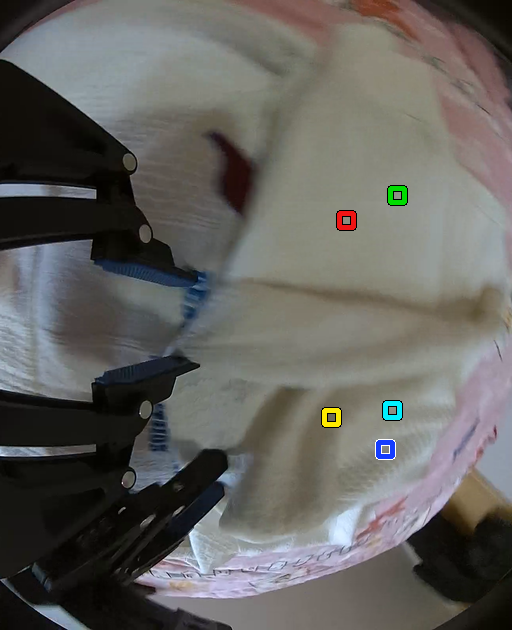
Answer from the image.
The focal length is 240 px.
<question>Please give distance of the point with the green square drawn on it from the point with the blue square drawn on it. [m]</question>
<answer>Straight line: 0.18 metres.</answer>
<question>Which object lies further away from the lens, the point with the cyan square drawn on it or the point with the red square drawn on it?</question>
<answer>The point with the cyan square drawn on it.</answer>
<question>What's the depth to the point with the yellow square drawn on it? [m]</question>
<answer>That's 0.12 metres.</answer>
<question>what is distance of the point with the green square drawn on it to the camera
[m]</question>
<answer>About 0.11 metres from the camera.</answer>
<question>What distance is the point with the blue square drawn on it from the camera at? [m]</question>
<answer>Roughly 0.14 metres.</answer>
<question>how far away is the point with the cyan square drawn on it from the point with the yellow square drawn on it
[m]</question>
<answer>Around 0.05 metres.</answer>
